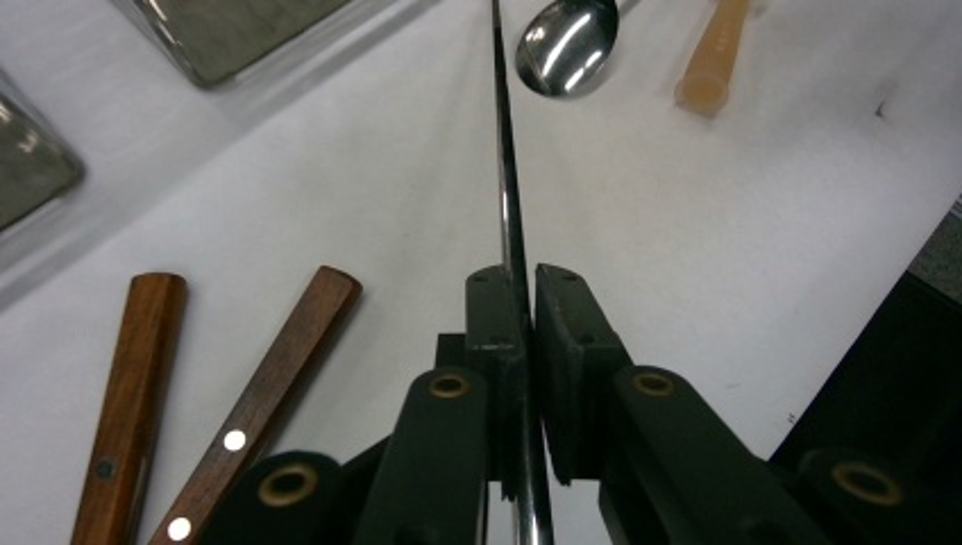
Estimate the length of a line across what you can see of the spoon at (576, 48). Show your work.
Actual size: about 4.0 cm
Opposite edges: (518, 48), (611, 48)
Size in pixels = 611 - 518 = 93 px
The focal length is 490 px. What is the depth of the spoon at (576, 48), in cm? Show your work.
Distance from the camera = focal length * actual size / size in pixels = 490 * 4.0 / 93 = 21.1 cm
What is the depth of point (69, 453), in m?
0.152
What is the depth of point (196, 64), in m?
0.186
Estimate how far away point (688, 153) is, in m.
0.204
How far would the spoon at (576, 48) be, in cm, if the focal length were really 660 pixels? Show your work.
Distance from the camera = focal length * actual size / size in pixels = 660 * 4.0 / 93 = 28.4 cm
